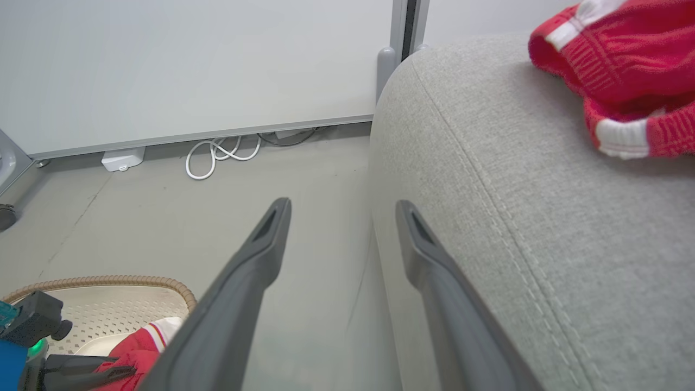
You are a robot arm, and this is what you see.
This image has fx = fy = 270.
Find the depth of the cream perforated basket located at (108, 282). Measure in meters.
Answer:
0.320
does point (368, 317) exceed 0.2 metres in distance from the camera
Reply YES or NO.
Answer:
YES
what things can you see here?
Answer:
gripper fingers, grey upholstered seat, red and white cloth, basket, cables, white panels
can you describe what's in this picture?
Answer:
a gripper's two grey fingers point over a grey floor beside a grey upholstered piece with red and white fabric on it, with a basket at the lower left and white panels behind.
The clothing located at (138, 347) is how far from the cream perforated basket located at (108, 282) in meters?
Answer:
0.092
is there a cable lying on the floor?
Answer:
yes, near the white panel
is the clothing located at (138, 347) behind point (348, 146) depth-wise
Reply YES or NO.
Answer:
NO
